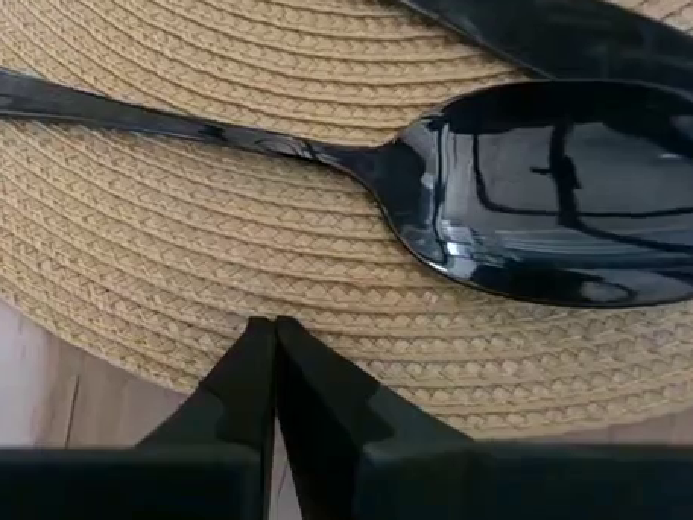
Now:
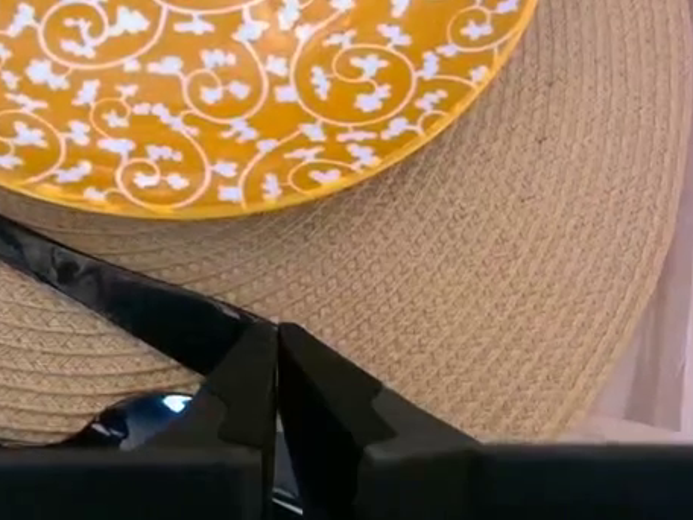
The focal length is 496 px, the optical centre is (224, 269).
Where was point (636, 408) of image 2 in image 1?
out of view
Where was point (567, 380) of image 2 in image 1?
out of view
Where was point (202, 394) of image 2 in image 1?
on the gripper
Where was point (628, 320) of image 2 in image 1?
out of view
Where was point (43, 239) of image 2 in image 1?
out of view
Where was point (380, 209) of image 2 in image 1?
out of view
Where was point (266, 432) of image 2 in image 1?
on the gripper
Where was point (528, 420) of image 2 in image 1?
out of view
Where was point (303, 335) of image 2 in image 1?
on the gripper
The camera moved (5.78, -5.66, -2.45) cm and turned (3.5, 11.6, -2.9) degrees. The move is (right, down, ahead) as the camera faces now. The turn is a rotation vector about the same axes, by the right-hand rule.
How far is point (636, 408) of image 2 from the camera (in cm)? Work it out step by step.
Same point in image 1: out of view, so can't triangulate
Estimated depth ≈ 14.5 cm
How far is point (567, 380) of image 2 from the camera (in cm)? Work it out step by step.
Same point in image 1: out of view, so can't triangulate
Estimated depth ≈ 14.2 cm
